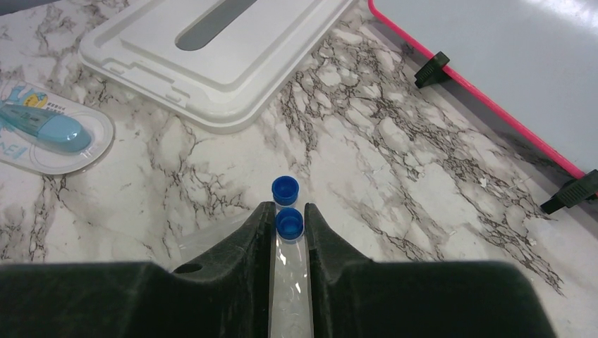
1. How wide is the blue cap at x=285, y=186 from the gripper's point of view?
About 1.2 cm.
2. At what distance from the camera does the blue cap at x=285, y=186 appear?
About 14.2 cm.
